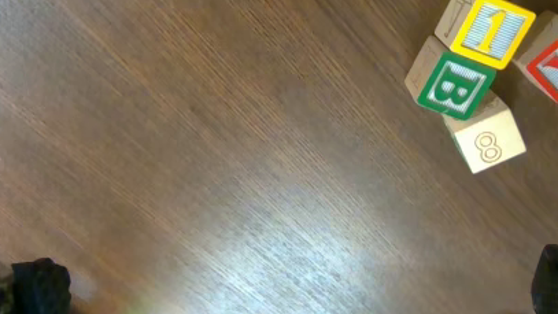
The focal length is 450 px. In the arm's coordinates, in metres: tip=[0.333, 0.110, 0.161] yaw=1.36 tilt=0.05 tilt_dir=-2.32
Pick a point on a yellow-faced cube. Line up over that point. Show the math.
Yellow-faced cube: at (483, 26)
Spot straight below the gripper: (300, 57)
Offset right in the image ≈ 0.085 m
Offset up in the image ≈ 0.026 m
Image right, in the arm's axes = (cos(yaw), sin(yaw)) = (cos(1.36), sin(1.36)) = (0.209, 0.978)
Image up, in the arm's axes = (-sin(yaw), cos(yaw)) = (-0.978, 0.209)
Move = offset right × image right + offset up × image up = 0.085 × (0.209, 0.978) + 0.026 × (-0.978, 0.209) = (-0.008, 0.089) m
Target = tip + move = (0.333, 0.110) + (-0.008, 0.089) = (0.325, 0.199) m
Length of the move = √((-0.008)² + 0.089²) = 0.089 m
Lined up before moving (within 0.02 m)? 0.089 ≥ 0.02, so no
